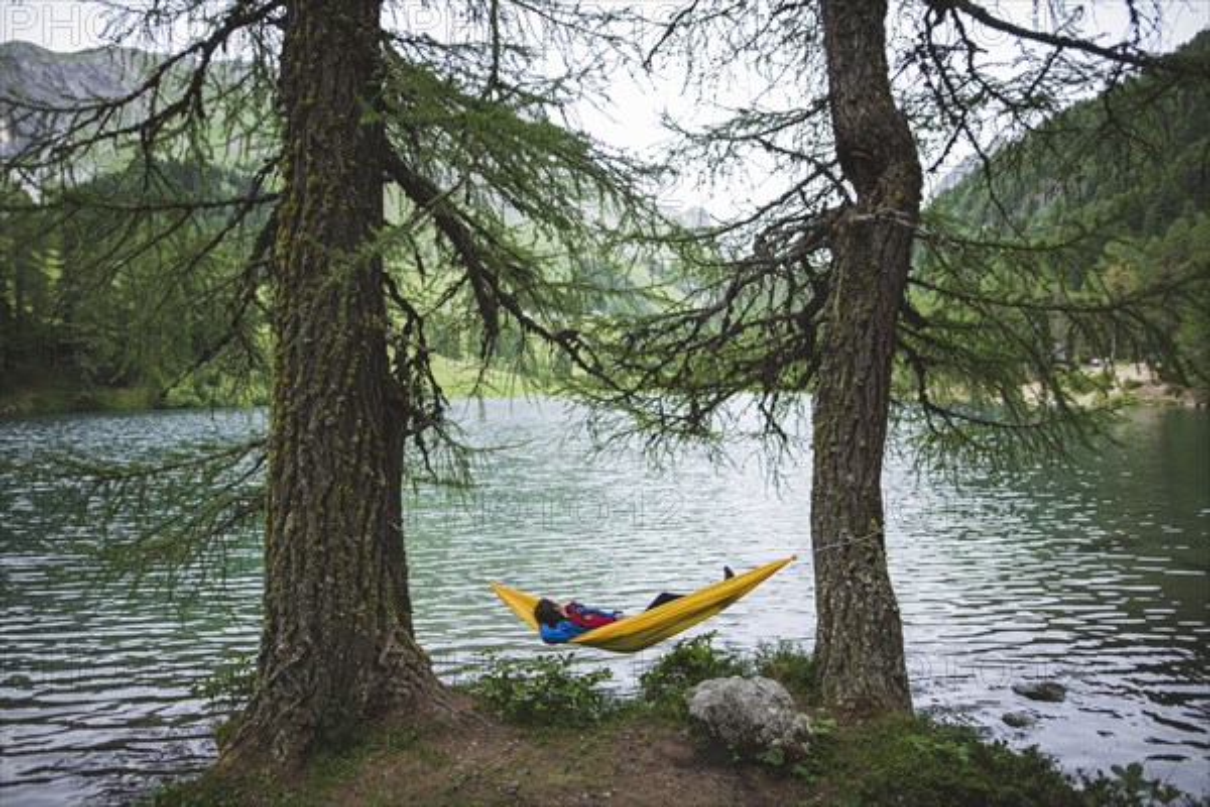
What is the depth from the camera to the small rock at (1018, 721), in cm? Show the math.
Opposite edges: (1000, 720), (1037, 720)
Physical size across the view ≈ 33.1 cm
Size in the image = 1037 − 1000 = 37 px
Focal length ≈ 840 px
Distance from the camera = focal length × physical size ÷ size in the image = 840 × 33.1 ÷ 37 = 751.5 cm
